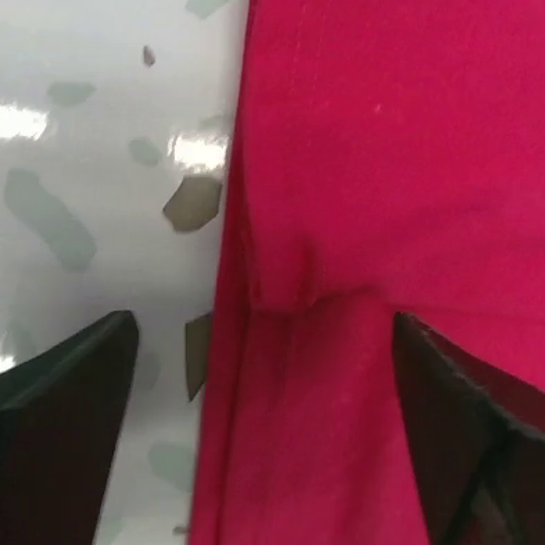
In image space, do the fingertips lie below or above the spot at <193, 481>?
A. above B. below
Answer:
A
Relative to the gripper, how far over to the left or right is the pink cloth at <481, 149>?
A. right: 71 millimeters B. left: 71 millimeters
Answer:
A
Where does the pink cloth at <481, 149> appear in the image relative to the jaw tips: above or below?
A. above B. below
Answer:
A
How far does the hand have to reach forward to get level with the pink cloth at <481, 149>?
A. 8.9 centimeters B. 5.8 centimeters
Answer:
B
